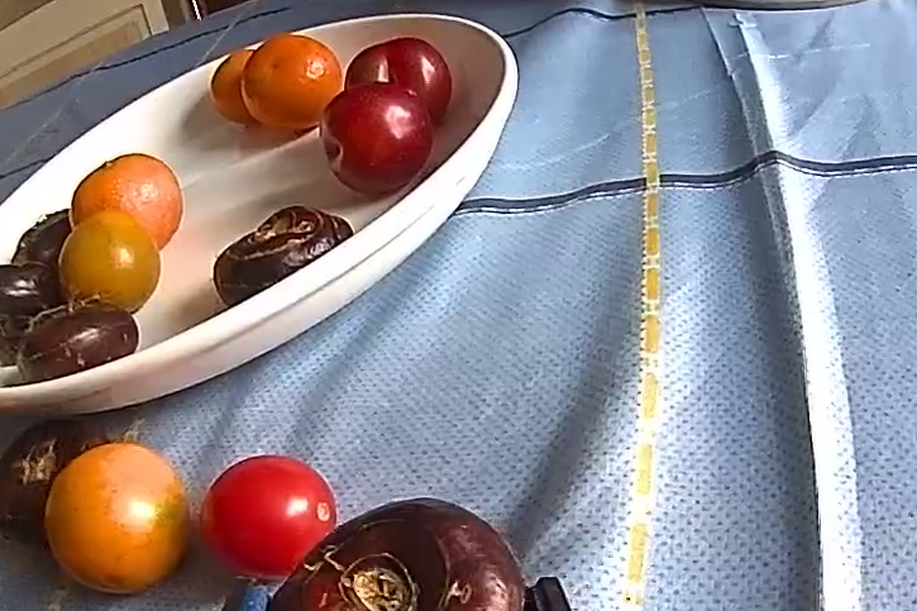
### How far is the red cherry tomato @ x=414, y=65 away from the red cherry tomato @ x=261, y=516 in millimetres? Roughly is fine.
approximately 187 millimetres

